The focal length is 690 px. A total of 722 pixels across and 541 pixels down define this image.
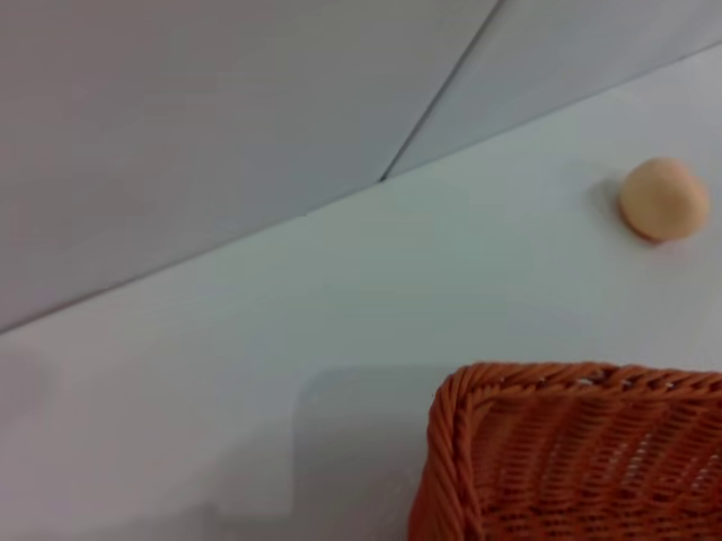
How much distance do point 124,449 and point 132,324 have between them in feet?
0.20

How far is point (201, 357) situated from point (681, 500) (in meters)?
0.26

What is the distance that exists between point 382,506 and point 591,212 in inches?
10.91

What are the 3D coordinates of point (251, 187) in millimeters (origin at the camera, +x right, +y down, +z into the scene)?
(-48, -41, 324)

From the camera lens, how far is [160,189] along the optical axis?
0.910 feet

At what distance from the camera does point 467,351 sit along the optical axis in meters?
0.39

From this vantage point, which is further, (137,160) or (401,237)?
(401,237)

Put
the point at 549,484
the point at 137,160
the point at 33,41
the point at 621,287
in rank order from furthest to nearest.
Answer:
the point at 621,287
the point at 549,484
the point at 137,160
the point at 33,41

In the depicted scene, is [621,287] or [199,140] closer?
[199,140]

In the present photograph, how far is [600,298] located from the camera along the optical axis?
1.475ft

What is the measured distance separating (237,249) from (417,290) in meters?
0.11

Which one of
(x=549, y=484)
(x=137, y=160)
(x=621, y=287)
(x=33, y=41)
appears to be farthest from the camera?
(x=621, y=287)

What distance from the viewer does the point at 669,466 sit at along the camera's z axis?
0.36m

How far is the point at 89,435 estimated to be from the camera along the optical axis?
0.952 ft

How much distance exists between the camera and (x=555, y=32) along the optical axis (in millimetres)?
393

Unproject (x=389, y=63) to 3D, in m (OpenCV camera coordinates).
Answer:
(0.016, -0.092, 0.303)

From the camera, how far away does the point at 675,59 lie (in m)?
0.64

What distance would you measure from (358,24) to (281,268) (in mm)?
147

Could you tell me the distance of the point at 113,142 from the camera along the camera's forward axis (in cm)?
23.4

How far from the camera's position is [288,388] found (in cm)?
33.4

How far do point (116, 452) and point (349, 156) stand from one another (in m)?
0.18

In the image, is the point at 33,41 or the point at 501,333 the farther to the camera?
the point at 501,333

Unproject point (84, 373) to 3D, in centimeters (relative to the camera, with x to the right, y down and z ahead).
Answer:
(-11.8, 4.4, 30.2)
